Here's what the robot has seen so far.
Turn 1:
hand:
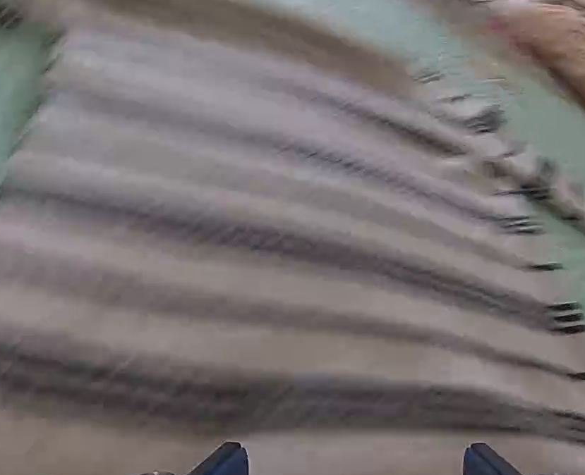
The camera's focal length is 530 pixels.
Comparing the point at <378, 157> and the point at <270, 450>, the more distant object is the point at <378, 157>.
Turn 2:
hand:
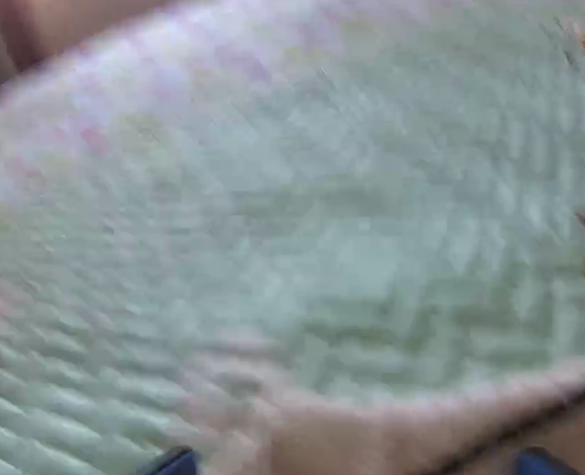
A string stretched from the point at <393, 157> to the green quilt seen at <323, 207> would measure 0.052 m.
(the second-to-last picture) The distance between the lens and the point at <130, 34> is 0.367 m.
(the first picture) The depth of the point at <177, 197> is 0.248 m.
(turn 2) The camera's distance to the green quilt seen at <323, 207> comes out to 0.264 m.
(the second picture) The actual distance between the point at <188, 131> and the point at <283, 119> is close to 0.087 m.
